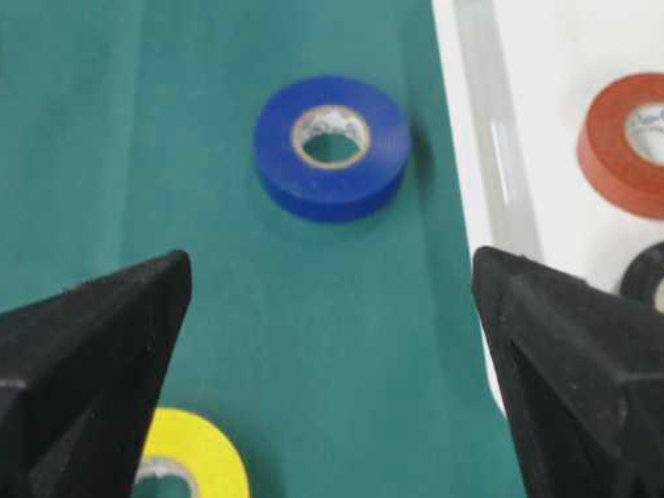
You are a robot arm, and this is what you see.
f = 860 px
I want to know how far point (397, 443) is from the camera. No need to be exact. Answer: 34 cm.
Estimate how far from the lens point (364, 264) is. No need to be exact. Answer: 38 cm.
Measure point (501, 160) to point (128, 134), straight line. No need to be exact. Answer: 18 cm.
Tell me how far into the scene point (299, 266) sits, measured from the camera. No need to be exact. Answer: 38 cm.
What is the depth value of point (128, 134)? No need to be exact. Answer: 41 cm.
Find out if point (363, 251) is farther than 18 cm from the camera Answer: Yes.
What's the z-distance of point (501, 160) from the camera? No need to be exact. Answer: 40 cm.
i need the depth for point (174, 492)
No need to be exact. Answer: 33 cm.
